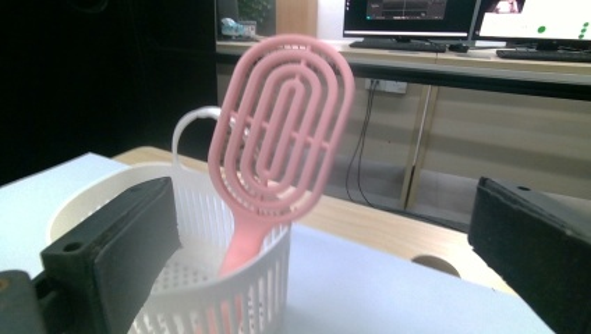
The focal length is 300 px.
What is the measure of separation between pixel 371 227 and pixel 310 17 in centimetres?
264.4

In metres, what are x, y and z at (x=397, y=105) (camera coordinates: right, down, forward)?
(0.436, -0.261, 1.282)

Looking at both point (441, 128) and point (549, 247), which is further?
point (441, 128)

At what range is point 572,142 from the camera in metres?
1.068

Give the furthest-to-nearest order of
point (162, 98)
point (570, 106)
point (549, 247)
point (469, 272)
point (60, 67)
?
point (162, 98), point (60, 67), point (570, 106), point (469, 272), point (549, 247)

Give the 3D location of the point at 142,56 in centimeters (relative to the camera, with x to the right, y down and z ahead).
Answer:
(-66.7, -48.4, 132.1)

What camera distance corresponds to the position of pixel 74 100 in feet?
4.135

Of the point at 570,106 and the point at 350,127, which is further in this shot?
the point at 350,127

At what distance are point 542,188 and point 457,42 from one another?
723 millimetres

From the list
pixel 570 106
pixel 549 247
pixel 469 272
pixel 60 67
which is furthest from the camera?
pixel 60 67

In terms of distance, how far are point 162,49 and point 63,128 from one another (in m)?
0.523

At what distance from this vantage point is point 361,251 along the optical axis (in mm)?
309

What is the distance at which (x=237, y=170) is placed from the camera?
0.194 metres

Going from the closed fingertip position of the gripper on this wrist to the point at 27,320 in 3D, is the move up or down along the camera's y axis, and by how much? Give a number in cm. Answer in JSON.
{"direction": "down", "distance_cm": 1.7}

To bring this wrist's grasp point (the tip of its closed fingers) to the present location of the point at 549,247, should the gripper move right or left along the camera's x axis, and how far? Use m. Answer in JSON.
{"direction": "right", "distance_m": 0.045}

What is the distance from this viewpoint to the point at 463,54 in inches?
47.57

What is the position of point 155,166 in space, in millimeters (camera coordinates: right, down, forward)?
(-120, 0, 259)

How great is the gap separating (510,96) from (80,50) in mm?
1692

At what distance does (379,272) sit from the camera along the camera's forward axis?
11.21 inches

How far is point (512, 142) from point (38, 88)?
181.6 cm

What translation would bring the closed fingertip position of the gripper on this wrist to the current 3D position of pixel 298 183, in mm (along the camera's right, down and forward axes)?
(-6, 3, 66)

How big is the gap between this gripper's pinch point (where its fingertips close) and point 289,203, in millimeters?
71

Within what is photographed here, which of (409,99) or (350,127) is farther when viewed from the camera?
(350,127)

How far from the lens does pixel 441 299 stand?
0.839 ft

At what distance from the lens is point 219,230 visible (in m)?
0.264

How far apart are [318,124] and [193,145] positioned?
1304mm

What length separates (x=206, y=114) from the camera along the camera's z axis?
21.7 cm
